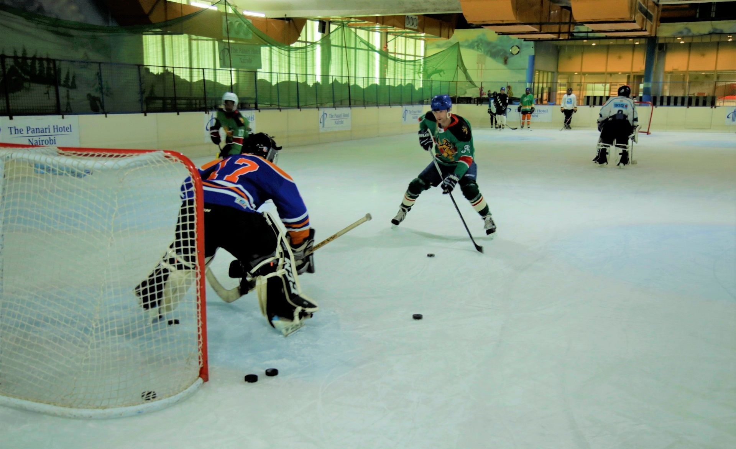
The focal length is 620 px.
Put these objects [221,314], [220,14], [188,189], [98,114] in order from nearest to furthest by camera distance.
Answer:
1. [188,189]
2. [221,314]
3. [98,114]
4. [220,14]

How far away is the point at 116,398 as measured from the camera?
2.53 m

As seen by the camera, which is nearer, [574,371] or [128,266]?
[574,371]

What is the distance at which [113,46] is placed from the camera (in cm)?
976

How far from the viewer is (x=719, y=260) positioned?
4.71m

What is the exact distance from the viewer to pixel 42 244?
4.69 metres

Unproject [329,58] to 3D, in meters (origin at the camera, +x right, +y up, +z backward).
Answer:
(-0.87, 3.78, -14.21)

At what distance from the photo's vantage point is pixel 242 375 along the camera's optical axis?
2.77 metres

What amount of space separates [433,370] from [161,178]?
439 cm

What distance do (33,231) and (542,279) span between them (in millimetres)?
3527

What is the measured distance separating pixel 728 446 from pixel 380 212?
15.2ft

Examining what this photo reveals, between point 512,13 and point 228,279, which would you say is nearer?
point 228,279

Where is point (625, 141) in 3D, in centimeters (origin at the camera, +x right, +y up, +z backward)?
(436, 140, -1054)

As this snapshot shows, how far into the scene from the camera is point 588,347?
10.2ft

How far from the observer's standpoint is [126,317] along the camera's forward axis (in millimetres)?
3389

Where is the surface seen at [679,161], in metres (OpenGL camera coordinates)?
(5.64, 1.14, -11.27)

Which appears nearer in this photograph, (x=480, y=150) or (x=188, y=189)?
(x=188, y=189)

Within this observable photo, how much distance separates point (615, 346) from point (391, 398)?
4.17ft

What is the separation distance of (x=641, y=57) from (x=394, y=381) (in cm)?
3026

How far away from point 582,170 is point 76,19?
375 inches

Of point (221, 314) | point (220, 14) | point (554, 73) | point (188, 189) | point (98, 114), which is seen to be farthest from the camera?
point (554, 73)

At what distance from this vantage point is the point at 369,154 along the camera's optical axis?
40.9ft

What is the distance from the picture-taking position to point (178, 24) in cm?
1080
